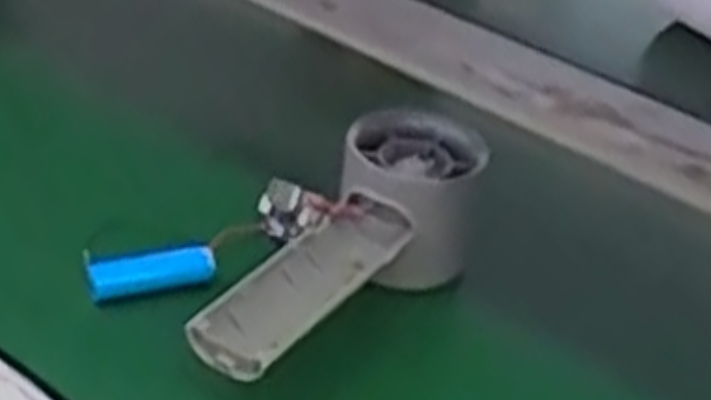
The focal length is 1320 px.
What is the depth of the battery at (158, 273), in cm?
53.1
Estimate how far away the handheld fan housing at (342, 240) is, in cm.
51.7
